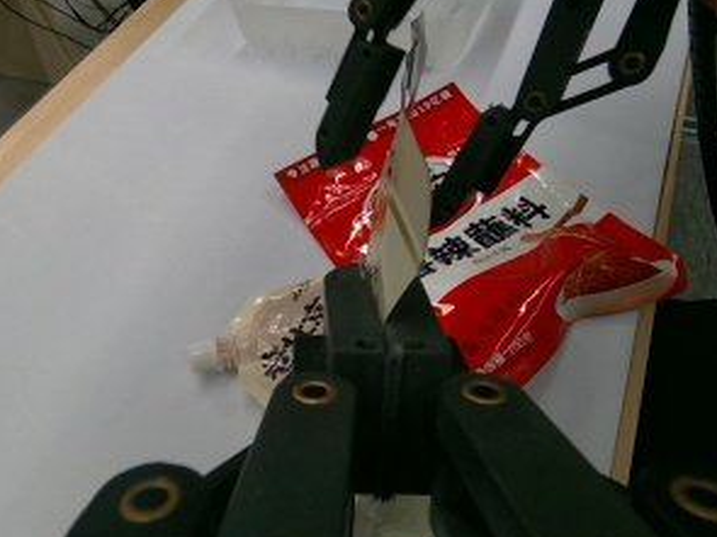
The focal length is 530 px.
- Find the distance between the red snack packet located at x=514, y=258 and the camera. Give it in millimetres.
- 311 millimetres from the camera.
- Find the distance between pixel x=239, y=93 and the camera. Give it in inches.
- 18.4 inches from the camera.
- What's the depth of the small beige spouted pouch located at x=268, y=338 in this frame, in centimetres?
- About 30.8 centimetres from the camera.
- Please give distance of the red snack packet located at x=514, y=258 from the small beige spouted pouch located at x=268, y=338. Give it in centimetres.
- About 14.9 centimetres apart.
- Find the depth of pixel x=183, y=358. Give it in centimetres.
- 31.6 centimetres or so.
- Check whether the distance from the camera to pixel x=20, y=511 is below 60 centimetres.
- yes
